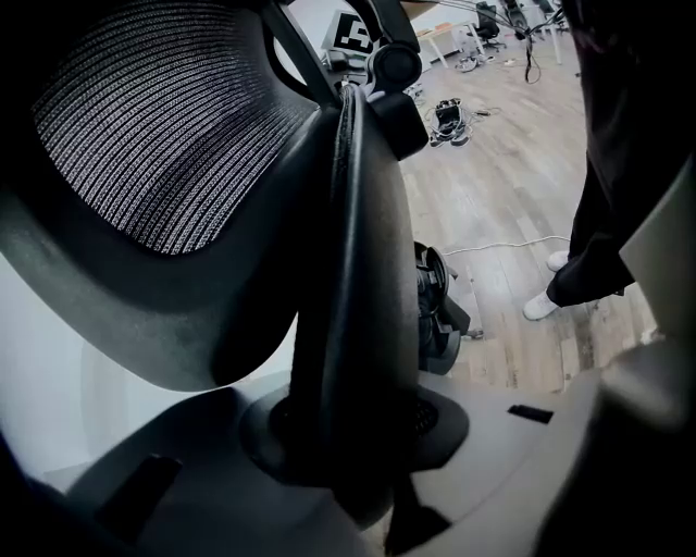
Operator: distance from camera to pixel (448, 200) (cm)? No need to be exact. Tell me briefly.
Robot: In camera coordinates, pixel (448, 200) has a depth of 130 centimetres.
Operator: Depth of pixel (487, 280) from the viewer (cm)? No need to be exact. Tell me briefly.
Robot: The z-distance from the camera to pixel (487, 280) is 94 centimetres.
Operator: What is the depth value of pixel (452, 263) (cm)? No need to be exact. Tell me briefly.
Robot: The depth of pixel (452, 263) is 114 centimetres.
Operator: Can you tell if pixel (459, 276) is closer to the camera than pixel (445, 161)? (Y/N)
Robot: Y
